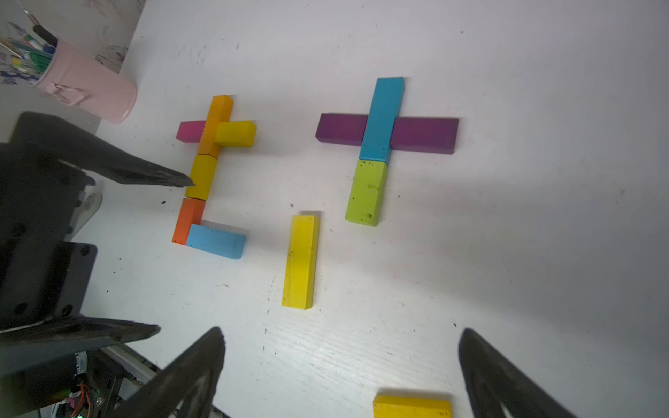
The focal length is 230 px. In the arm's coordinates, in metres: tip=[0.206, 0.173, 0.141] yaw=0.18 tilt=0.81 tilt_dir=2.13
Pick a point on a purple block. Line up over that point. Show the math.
Purple block: at (419, 134)
Going straight down, the gripper lands at: (391, 306)
Error right in the image ≈ 0.039 m
Error up in the image ≈ 0.152 m
Image right, in the arm's axes = (cos(yaw), sin(yaw)) = (cos(0.18), sin(0.18)) = (0.984, 0.179)
Image up, in the arm's axes = (-sin(yaw), cos(yaw)) = (-0.179, 0.984)
Move = error right · image right + error up · image up = 0.039 · (0.984, 0.179) + 0.152 · (-0.179, 0.984) = (0.011, 0.157) m
Goal = tip + move = (0.206, 0.173) + (0.011, 0.157) = (0.217, 0.330) m
Length of the move = √(0.011² + 0.157²) = 0.157 m
Already lined up (within 0.02 m)? 0.157 ≥ 0.02, so no
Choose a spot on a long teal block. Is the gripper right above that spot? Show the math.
Long teal block: at (389, 92)
Going straight down, the gripper lands at: (391, 306)
Error right in the image ≈ 0.012 m
Error up in the image ≈ 0.204 m
Image right, in the arm's axes = (cos(yaw), sin(yaw)) = (cos(0.18), sin(0.18)) = (0.984, 0.179)
Image up, in the arm's axes = (-sin(yaw), cos(yaw)) = (-0.179, 0.984)
Move = error right · image right + error up · image up = 0.012 · (0.984, 0.179) + 0.204 · (-0.179, 0.984) = (-0.025, 0.203) m
Goal = tip + move = (0.206, 0.173) + (-0.025, 0.203) = (0.181, 0.376) m
Length of the move = √((-0.025)² + 0.203²) = 0.205 m
Lined up (within 0.02 m)? 0.205 ≥ 0.02, so no
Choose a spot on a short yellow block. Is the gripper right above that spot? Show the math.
Short yellow block: at (303, 247)
Going straight down, the gripper lands at: (391, 306)
Error right in the image ≈ -0.088 m
Error up in the image ≈ 0.053 m
Image right, in the arm's axes = (cos(yaw), sin(yaw)) = (cos(0.18), sin(0.18)) = (0.984, 0.179)
Image up, in the arm's axes = (-sin(yaw), cos(yaw)) = (-0.179, 0.984)
Move = error right · image right + error up · image up = -0.088 · (0.984, 0.179) + 0.053 · (-0.179, 0.984) = (-0.096, 0.036) m
Goal = tip + move = (0.206, 0.173) + (-0.096, 0.036) = (0.110, 0.209) m
Length of the move = √((-0.096)² + 0.036²) = 0.103 m
Lined up (within 0.02 m)? 0.103 ≥ 0.02, so no
